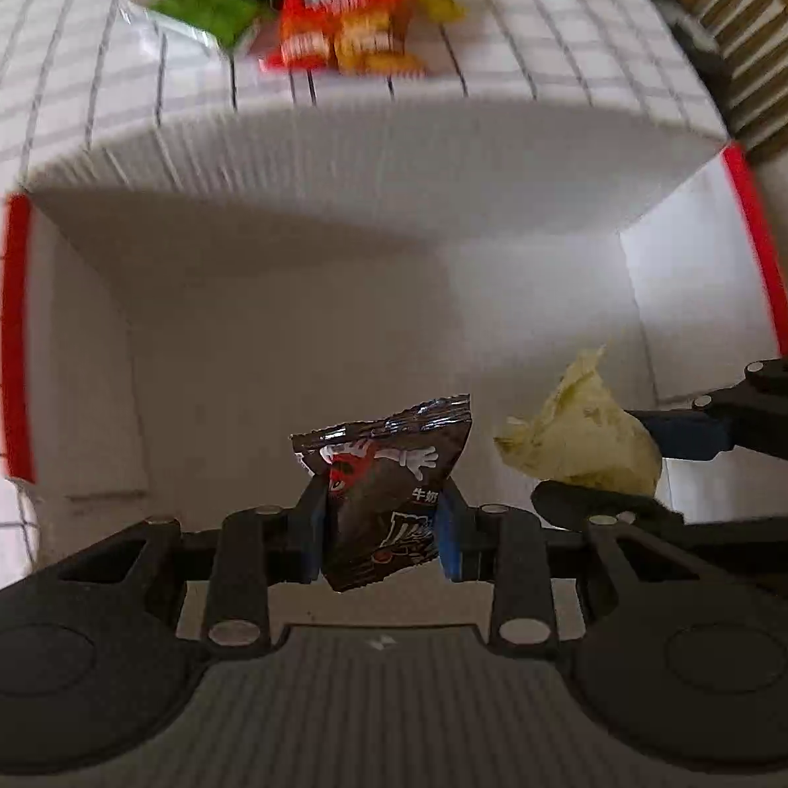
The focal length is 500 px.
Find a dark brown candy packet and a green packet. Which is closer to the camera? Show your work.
Dark brown candy packet: at (391, 466), depth ≈ 12.5 cm
Green packet: at (214, 10), depth ≈ 24.3 cm
Comparison: 12.5 < 24.3
Closer: dark brown candy packet
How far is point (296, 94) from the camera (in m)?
0.259
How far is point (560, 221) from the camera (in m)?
0.235
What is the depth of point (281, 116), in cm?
13.6
